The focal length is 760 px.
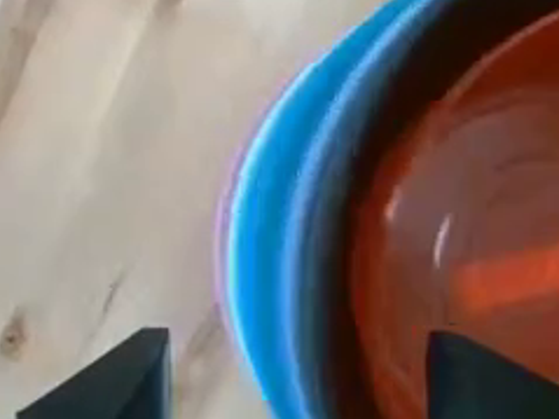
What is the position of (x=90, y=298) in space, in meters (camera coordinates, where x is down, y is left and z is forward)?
(0.034, 0.074, 0.289)

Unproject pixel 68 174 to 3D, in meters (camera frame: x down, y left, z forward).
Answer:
(-0.013, 0.080, 0.284)

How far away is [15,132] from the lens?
27.9cm

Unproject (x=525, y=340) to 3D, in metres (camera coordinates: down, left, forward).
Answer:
(0.034, -0.063, 0.200)

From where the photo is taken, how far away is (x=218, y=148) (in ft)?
0.97

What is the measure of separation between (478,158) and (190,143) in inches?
5.33

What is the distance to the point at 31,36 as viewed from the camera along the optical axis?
27.7 cm

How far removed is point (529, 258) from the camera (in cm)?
19.6

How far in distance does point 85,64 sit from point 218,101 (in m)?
0.05

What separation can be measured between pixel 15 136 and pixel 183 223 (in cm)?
7.1

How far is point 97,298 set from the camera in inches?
11.39

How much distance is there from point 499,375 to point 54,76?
0.756 feet

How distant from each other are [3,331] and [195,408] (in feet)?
0.27

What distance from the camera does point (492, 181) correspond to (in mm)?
189

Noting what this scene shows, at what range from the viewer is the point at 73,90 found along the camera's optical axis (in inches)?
11.10

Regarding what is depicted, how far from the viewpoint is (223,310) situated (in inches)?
11.79

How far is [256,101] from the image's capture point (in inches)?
11.66
